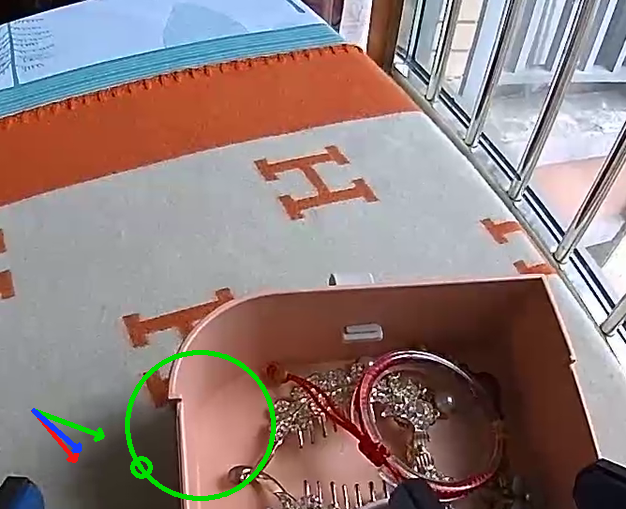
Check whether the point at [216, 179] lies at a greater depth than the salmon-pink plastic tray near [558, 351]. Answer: Yes.
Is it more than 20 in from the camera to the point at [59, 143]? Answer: No.
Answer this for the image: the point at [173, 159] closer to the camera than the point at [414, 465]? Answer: No.
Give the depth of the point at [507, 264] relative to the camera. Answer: Estimated at 10.5 in.
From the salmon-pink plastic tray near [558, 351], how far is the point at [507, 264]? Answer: About 3.4 in.
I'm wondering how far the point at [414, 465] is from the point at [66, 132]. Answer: Around 9.8 in.
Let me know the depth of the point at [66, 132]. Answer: Approximately 11.7 in.
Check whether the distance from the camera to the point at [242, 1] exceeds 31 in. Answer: No.
